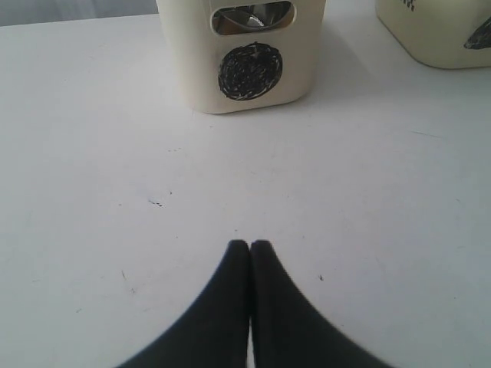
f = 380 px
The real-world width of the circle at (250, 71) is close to 2.6 inches.
